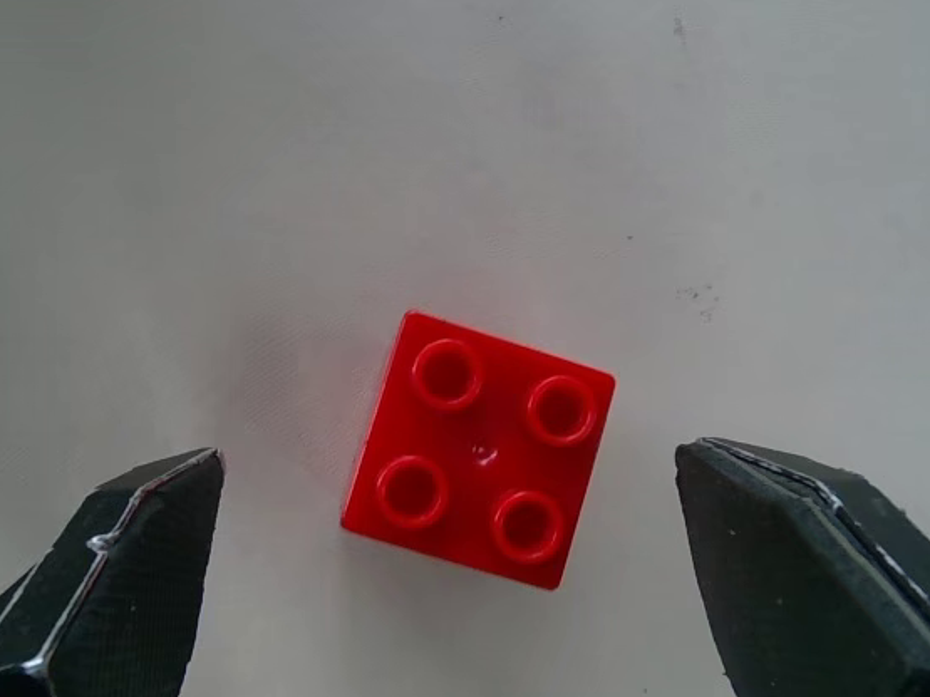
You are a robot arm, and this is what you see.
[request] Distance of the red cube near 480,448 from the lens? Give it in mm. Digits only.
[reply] 99
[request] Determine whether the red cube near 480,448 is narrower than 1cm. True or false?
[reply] False.
